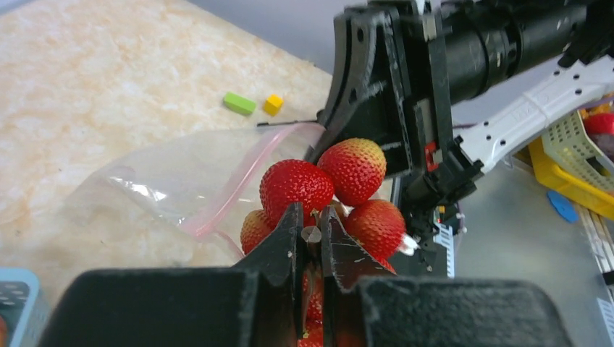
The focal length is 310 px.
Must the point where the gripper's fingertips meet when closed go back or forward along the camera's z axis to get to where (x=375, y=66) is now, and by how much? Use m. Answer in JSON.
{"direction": "forward", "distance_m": 0.024}

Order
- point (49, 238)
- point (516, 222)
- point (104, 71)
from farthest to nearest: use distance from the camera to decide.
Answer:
point (516, 222), point (104, 71), point (49, 238)

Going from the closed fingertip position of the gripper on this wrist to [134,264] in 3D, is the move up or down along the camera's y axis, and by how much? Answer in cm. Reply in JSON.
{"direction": "down", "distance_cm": 8.8}

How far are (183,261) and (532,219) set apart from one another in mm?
714

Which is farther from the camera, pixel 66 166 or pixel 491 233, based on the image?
pixel 491 233

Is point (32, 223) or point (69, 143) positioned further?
point (69, 143)

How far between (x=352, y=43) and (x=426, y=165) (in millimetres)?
87

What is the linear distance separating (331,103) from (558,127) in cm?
73.6

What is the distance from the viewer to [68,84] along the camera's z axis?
0.463 m

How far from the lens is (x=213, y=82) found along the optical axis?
0.575 m

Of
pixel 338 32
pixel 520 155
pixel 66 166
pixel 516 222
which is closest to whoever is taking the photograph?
pixel 338 32

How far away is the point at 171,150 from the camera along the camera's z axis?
0.465 metres

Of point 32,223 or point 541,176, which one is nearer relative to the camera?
point 32,223

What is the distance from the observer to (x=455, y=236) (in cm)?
57.8

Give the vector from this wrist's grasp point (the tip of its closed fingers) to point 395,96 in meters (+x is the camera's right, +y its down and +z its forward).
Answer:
(0.048, -0.063, 0.029)

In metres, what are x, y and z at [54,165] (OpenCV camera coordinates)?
(-0.328, -0.011, 0.394)

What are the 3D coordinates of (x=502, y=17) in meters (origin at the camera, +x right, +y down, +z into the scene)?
(0.114, -0.093, 0.184)

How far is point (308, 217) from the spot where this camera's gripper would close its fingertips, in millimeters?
8

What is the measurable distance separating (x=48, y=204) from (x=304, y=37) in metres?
0.596

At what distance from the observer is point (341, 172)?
16.2cm

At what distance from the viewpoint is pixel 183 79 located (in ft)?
1.811

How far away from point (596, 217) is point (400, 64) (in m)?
0.932

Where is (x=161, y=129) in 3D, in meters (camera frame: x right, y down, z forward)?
(-0.233, -0.068, 0.480)

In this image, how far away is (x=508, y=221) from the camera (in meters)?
0.654

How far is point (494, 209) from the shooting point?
662 millimetres

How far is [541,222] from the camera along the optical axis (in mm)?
694

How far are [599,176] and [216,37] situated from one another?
898 millimetres
